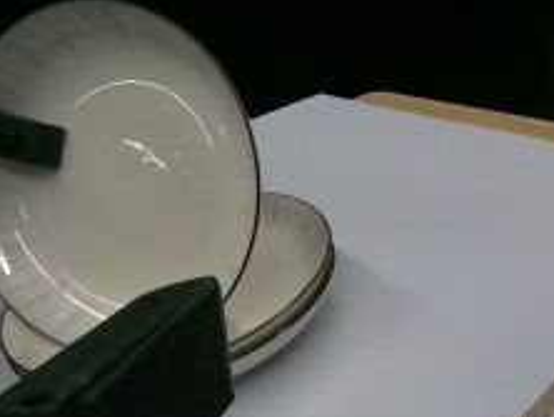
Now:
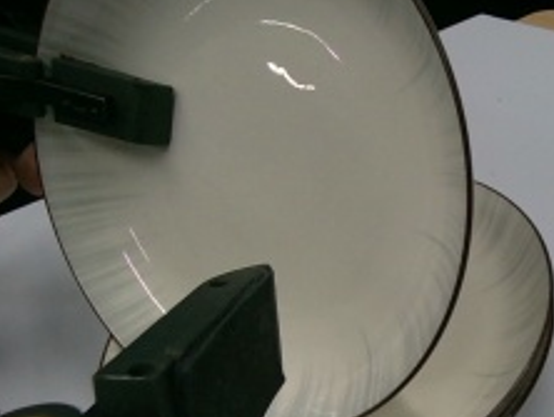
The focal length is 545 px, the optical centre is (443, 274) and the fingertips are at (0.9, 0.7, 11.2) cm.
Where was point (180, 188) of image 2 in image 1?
[65, 200]
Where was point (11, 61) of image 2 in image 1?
out of view
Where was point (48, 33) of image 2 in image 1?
out of view
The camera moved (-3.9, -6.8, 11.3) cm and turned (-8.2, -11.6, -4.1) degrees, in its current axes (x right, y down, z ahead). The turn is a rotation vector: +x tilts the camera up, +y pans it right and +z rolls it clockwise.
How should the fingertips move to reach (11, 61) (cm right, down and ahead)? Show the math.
Match in image 1: out of view, so can't triangulate
Depth ~ 18.1 cm
Right of the camera ~ -14.5 cm
Down from the camera ~ -7.2 cm
Offset = (right, down, depth) - fingertips = (-14.5, -7.2, 18.1) - (0.9, 0.7, 11.2) = (-15.4, -7.9, 6.9) cm
Between the fingers? no
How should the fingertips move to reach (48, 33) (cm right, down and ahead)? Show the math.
Match in image 1: out of view, so can't triangulate
Depth ~ 18.9 cm
Right of the camera ~ -13.9 cm
Down from the camera ~ -8.4 cm
Offset = (right, down, depth) - fingertips = (-13.9, -8.4, 18.9) - (0.9, 0.7, 11.2) = (-14.8, -9.1, 7.7) cm
Between the fingers? no
